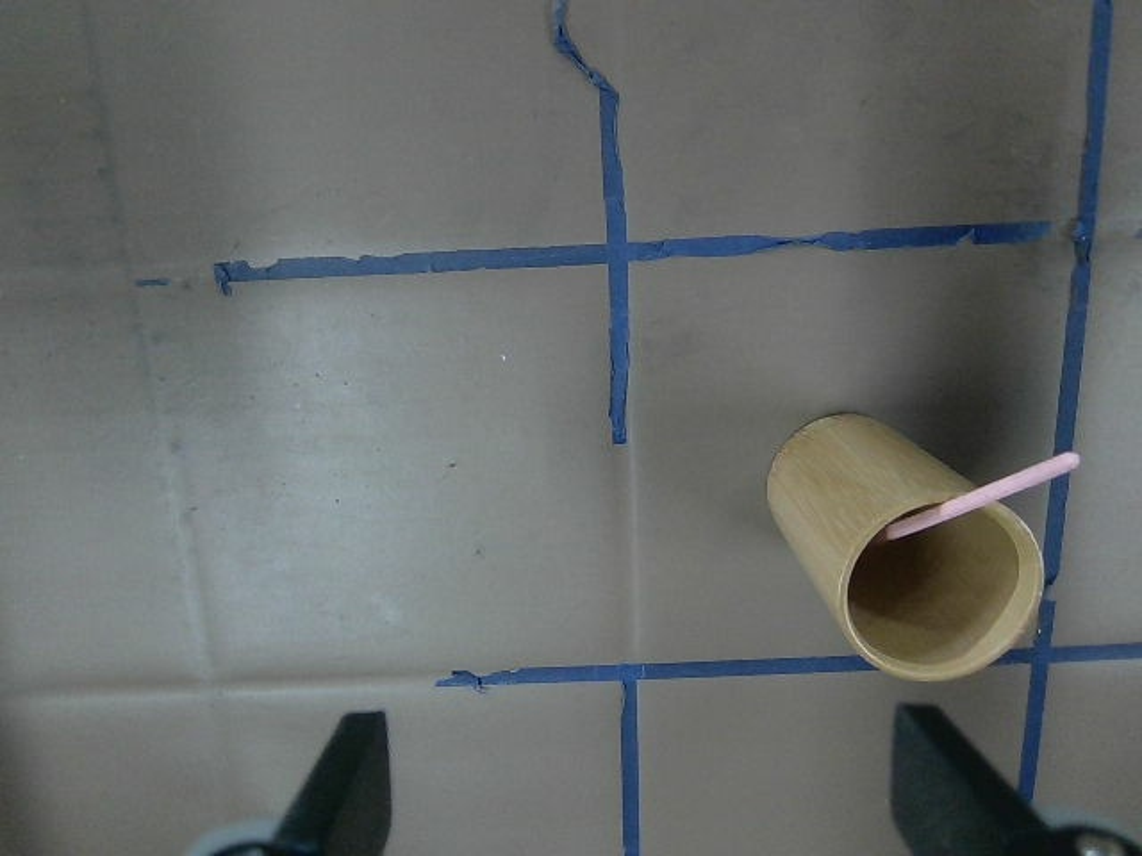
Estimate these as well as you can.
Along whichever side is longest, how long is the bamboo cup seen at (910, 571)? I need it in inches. About 5.7 inches.
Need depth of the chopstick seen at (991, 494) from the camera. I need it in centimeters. About 31.0 centimeters.
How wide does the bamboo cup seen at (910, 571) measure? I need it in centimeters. About 8.3 centimeters.
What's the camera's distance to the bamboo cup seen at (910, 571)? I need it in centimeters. About 41.0 centimeters.
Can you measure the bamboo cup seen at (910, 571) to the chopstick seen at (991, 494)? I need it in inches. About 4.4 inches.
